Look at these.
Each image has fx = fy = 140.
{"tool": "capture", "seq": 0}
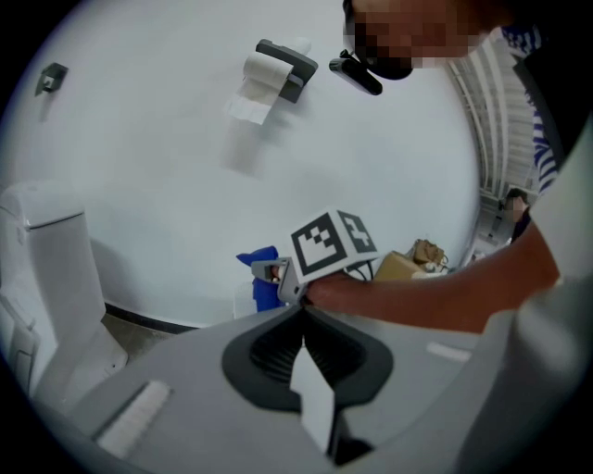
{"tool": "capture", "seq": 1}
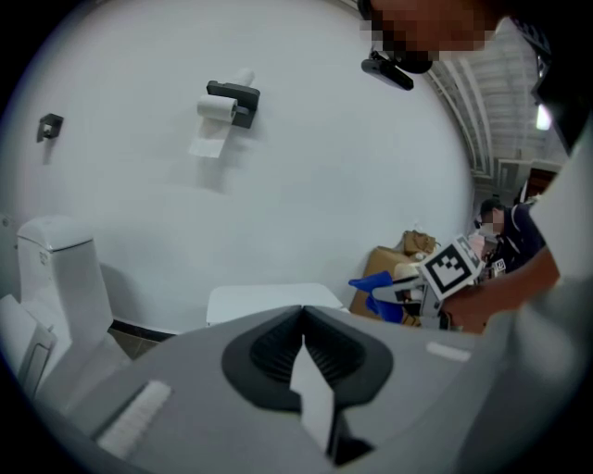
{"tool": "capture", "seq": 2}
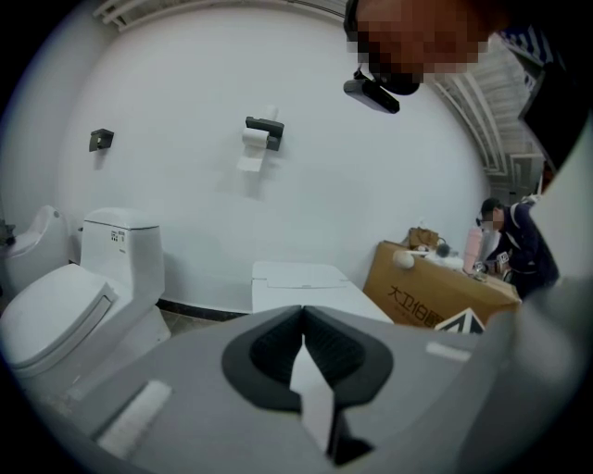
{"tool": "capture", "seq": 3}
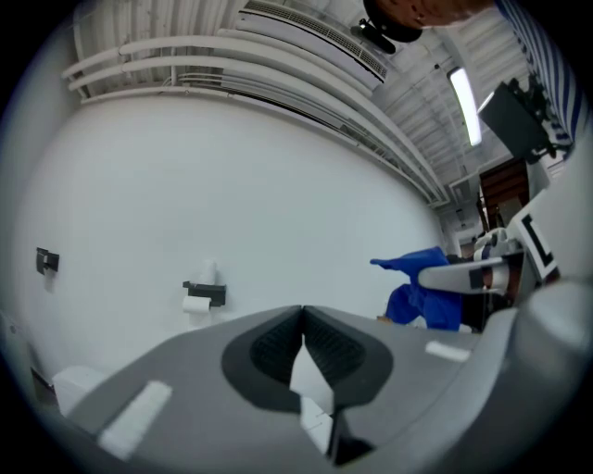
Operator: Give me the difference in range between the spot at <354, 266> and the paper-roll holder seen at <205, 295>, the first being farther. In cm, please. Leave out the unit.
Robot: 49.5
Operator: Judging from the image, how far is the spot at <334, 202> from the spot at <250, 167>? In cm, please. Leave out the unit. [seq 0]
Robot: 30.7
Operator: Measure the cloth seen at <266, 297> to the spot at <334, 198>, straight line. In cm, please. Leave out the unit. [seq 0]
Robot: 40.5
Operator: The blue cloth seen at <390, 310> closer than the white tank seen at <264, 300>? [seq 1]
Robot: Yep.
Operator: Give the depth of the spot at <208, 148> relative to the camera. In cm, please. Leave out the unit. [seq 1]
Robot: 33.2
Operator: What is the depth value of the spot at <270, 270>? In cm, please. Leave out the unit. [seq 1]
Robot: 57.2
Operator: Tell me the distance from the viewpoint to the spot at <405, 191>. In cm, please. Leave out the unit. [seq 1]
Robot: 76.4
